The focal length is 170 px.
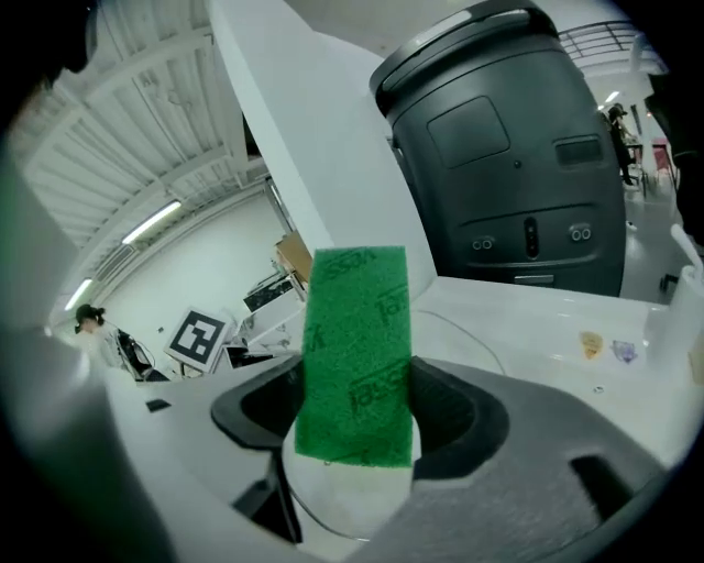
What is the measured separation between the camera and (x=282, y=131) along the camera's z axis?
225 mm

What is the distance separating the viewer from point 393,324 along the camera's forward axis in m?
0.099

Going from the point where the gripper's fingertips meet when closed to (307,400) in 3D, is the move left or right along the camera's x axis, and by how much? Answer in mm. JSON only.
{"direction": "left", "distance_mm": 24}

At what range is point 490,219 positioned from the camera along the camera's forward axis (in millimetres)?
295

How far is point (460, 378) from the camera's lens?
63 millimetres

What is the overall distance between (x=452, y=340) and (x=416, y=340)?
0.209 ft

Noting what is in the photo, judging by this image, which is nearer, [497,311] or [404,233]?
[497,311]

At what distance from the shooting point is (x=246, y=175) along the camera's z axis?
94.46 inches

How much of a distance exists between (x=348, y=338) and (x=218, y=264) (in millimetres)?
3851

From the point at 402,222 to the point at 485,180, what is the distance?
0.206 meters

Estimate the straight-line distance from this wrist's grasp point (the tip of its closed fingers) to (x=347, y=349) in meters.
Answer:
0.012

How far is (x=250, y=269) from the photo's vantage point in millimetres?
3056

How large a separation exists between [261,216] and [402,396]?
3.906m

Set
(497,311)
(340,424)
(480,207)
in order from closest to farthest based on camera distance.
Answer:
1. (340,424)
2. (497,311)
3. (480,207)

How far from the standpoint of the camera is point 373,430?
8.7 cm

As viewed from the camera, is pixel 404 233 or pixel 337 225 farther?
pixel 404 233

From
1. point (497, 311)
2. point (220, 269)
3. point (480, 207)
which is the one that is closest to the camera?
point (497, 311)

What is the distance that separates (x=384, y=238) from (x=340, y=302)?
26.6 centimetres

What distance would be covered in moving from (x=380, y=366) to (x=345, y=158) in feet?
1.137

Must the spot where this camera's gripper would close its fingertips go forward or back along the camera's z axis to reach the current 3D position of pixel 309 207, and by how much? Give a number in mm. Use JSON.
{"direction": "forward", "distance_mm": 181}

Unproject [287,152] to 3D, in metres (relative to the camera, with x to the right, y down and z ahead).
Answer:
(-0.113, -0.215, 0.236)

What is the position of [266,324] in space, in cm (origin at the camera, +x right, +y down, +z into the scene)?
(-49.6, 27.8, 86.9)

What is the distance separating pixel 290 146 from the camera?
237 millimetres

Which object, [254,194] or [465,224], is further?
[254,194]

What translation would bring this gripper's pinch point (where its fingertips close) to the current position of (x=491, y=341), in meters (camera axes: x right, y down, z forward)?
(0.222, 0.048, 0.098)

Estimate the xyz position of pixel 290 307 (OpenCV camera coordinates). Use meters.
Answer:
(-0.367, 0.182, 0.935)

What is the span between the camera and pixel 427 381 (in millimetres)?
77
